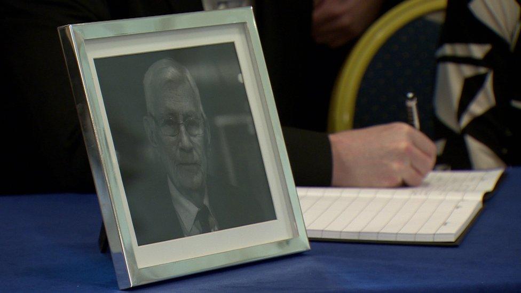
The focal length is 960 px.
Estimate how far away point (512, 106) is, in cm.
177.3
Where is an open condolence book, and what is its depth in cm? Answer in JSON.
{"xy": [399, 209], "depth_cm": 114.3}
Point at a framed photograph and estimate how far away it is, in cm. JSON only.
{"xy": [182, 142], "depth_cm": 97.4}
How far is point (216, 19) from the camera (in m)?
1.008
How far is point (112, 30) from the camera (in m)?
0.958
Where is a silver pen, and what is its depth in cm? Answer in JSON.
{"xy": [412, 110], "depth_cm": 156.5}
